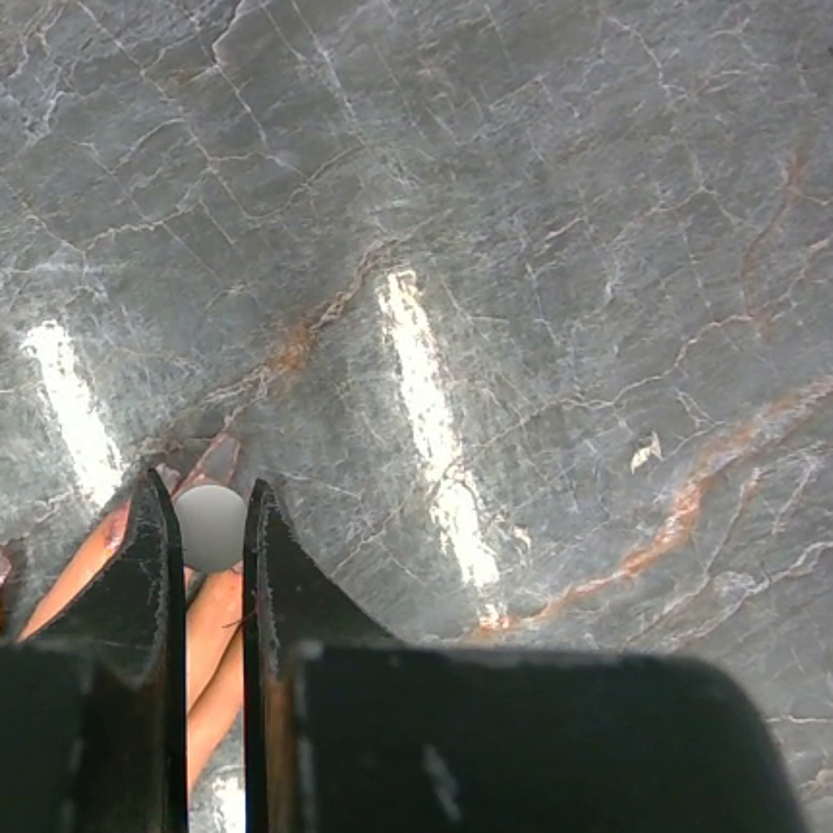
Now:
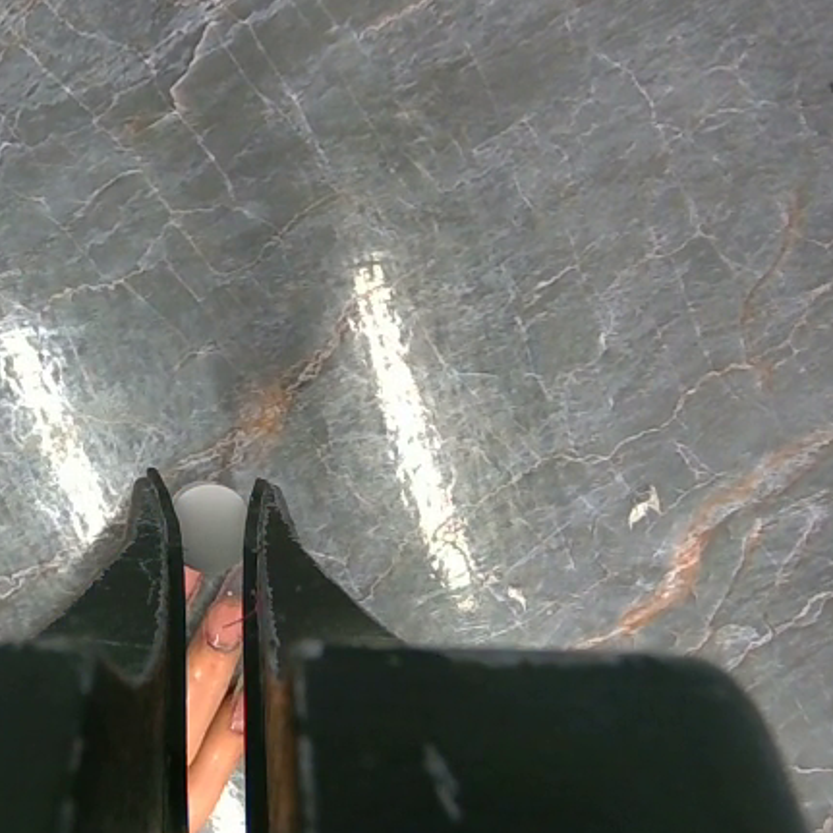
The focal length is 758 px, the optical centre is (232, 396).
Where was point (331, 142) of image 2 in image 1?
[358, 96]
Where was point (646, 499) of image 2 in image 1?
[648, 445]
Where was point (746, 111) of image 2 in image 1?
[749, 73]
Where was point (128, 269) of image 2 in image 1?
[167, 211]
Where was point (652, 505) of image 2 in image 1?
[653, 451]
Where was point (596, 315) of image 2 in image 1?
[602, 265]
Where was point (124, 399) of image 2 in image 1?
[159, 334]
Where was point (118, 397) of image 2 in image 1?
[154, 332]
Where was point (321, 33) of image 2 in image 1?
out of view
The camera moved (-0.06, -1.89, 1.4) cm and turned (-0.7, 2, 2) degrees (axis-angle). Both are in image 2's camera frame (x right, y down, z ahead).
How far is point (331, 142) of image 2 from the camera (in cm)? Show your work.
Match in image 1: (358, 96)
Lens distortion: small
With the camera's turn undone = (358, 96) rotated by (0.7, -2, -2) degrees = (321, 83)
Shift in y = 83 - 142 = -59 px
Pixels from centre = 83 - 396 = -313 px
Depth = (focal length · move down - pixels from centre · move ahead) / shift = (758 · (-1.89) - (-313) · 1.4) / (-59) = (-1432.62 - (-438.2)) / (-59) = -994.42 / (-59) = 16.9 cm
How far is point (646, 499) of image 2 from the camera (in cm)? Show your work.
Match in image 1: (648, 445)
Lens distortion: small
With the camera's turn undone = (648, 445) rotated by (0.7, -2, -2) degrees = (615, 421)
Shift in y = 421 - 499 = -78 px
Pixels from centre = 421 - 396 = 25 px
Depth = (focal length · move down - pixels from centre · move ahead) / shift = (758 · (-1.89) - 25 · 1.4) / (-78) = (-1432.62 - 35) / (-78) = -1467.62 / (-78) = 18.8 cm
